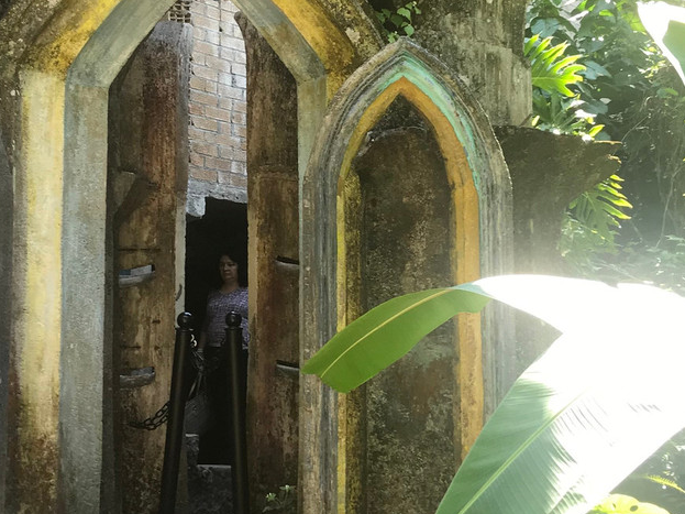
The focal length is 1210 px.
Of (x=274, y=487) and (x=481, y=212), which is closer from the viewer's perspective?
(x=481, y=212)

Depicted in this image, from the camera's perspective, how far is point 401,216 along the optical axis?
4032 millimetres

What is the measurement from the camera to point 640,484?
17.6 feet

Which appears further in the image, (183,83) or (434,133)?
(183,83)

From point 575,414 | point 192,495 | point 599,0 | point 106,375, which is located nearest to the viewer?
point 575,414

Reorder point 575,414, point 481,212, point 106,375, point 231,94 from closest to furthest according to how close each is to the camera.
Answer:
1. point 575,414
2. point 481,212
3. point 106,375
4. point 231,94

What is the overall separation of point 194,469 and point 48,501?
3055 mm

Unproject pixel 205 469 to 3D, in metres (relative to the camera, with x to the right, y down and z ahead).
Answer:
(-0.80, 1.24, 7.07)

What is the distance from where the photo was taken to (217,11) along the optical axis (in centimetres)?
1320

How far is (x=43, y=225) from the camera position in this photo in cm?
406

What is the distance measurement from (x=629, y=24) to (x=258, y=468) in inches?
246

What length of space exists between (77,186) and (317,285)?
1237 millimetres

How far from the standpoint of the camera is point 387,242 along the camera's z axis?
402 cm

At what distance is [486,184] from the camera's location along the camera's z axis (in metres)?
3.55

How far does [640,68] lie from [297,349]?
6755 mm

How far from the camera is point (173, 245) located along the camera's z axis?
5419 mm

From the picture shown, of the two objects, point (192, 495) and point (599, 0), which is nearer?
point (192, 495)

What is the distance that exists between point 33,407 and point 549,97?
3.34 m

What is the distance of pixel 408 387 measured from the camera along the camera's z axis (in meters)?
4.04

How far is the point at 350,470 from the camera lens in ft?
12.9

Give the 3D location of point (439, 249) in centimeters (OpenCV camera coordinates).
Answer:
(32, -3, 400)

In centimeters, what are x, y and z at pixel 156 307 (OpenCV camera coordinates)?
(-82, 22, 533)

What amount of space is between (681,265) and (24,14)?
14.8 feet
